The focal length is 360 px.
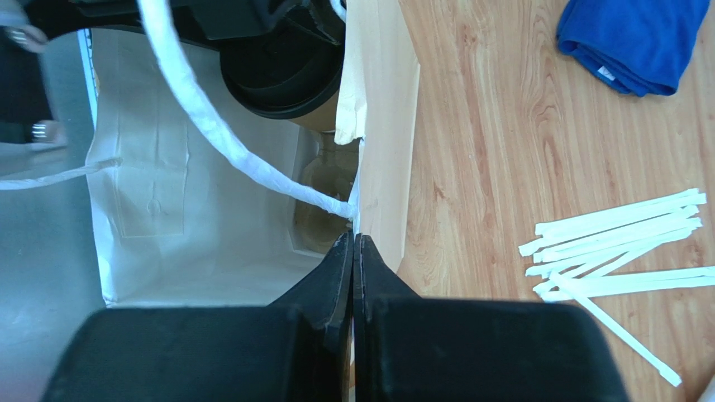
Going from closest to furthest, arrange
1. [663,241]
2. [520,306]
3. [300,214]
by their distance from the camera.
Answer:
[520,306], [300,214], [663,241]

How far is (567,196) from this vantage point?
465 millimetres

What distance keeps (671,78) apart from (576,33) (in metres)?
0.14

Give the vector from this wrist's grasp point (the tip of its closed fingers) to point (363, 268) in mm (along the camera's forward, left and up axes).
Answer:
(-46, -4, -3)

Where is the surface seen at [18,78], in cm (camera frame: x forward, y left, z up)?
(8.0, 7.4, 2.7)

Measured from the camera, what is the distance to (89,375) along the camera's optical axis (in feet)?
0.10

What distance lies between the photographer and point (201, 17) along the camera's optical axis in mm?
101

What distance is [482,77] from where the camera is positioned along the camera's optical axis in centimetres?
45.0

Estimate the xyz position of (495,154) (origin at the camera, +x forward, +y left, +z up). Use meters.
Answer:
(0.452, -0.180, 0.057)

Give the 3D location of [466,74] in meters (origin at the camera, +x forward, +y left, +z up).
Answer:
(0.447, -0.141, 0.156)

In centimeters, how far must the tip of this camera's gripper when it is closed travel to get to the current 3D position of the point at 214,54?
17.9

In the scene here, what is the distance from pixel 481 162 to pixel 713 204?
34.4 cm

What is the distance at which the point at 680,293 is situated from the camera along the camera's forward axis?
48.7cm

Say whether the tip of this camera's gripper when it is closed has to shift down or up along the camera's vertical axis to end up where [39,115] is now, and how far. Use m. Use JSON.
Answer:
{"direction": "up", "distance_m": 0.037}

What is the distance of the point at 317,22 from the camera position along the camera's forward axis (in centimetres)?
16.5

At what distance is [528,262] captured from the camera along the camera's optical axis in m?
0.46

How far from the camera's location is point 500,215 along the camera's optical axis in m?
0.45

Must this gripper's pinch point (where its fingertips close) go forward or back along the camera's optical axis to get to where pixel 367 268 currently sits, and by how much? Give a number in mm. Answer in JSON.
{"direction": "back", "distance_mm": 47}

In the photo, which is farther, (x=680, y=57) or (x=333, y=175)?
(x=680, y=57)

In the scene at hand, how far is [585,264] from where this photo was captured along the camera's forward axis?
46.3 centimetres

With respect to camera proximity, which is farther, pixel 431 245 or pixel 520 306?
pixel 431 245

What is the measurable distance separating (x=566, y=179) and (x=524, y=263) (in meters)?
0.12

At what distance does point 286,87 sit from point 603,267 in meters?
0.47

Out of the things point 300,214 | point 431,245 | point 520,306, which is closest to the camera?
point 520,306

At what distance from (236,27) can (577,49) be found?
0.48 m

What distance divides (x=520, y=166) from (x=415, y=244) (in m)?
0.17
